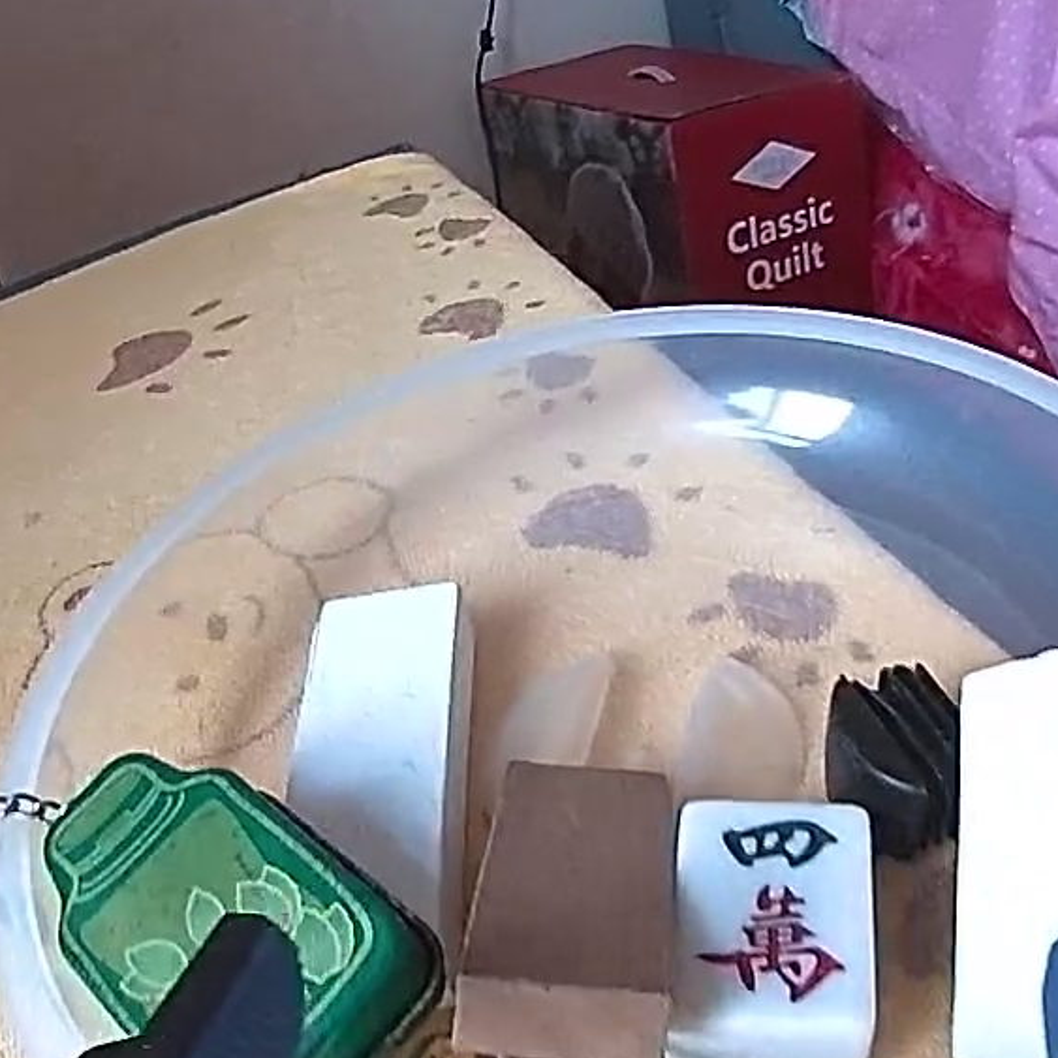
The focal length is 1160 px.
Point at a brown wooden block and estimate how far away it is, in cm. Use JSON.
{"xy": [572, 919], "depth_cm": 15.2}
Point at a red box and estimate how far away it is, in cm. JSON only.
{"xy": [731, 177], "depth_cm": 129.4}
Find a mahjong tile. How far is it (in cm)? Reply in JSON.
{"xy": [782, 938], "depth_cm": 15.7}
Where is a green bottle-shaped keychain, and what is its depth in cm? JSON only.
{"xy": [179, 850], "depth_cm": 16.1}
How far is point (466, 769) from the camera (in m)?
0.215
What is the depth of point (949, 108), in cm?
123.1
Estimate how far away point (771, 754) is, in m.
0.210
